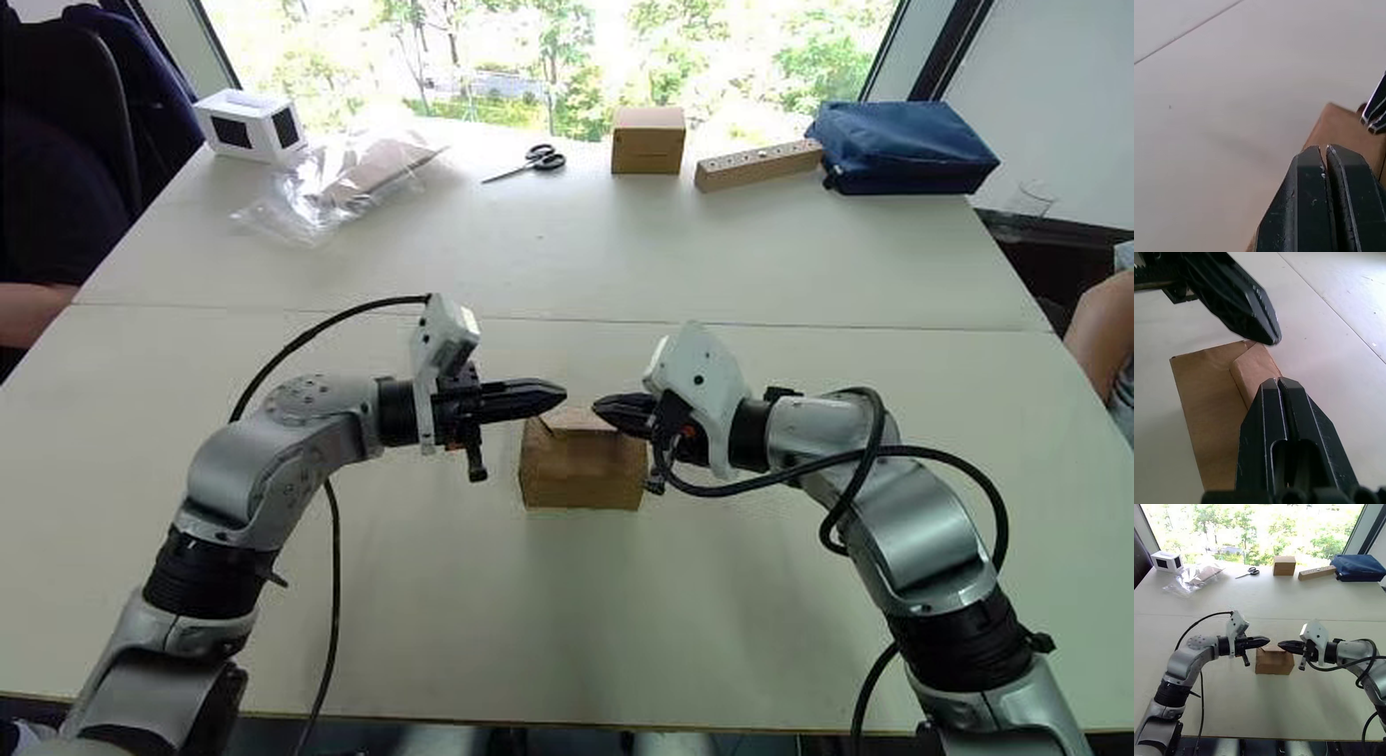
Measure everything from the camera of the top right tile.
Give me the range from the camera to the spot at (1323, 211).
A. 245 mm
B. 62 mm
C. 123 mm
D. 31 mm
B
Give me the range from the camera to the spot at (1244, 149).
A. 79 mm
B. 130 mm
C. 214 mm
C
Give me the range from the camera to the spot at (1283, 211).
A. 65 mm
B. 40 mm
A
